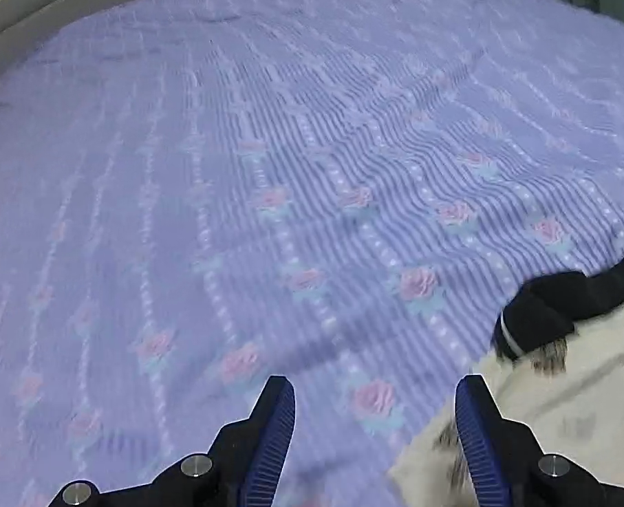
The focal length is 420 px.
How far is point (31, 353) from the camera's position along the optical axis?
0.838ft

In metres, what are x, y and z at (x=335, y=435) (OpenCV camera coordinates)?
(0.009, 0.085, 0.186)

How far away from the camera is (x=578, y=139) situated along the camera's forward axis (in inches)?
12.76

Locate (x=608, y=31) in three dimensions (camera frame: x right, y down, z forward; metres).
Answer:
(0.534, -0.436, 0.572)

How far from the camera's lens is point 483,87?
402 mm

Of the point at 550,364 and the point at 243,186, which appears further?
the point at 243,186

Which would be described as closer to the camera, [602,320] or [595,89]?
[602,320]

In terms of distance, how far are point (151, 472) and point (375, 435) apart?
115 millimetres

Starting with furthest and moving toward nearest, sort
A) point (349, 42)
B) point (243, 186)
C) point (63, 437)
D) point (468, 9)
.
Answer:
1. point (468, 9)
2. point (349, 42)
3. point (243, 186)
4. point (63, 437)

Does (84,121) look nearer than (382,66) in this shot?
No

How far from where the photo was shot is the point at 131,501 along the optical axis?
0.232ft

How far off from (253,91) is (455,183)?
290 millimetres

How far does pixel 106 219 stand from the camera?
34.9cm

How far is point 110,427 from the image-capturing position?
0.204m

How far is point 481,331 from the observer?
0.209 m

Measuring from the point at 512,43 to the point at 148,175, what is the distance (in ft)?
1.607

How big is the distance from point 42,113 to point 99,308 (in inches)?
25.86

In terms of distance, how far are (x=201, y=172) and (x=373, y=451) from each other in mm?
276

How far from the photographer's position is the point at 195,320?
0.808 ft

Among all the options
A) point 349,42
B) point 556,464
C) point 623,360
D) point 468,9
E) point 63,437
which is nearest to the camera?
point 556,464

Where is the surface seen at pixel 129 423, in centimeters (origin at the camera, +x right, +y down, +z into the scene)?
(-10.3, 9.0, 20.5)

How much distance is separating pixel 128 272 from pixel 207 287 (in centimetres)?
7.5

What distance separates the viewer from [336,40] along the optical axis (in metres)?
0.577
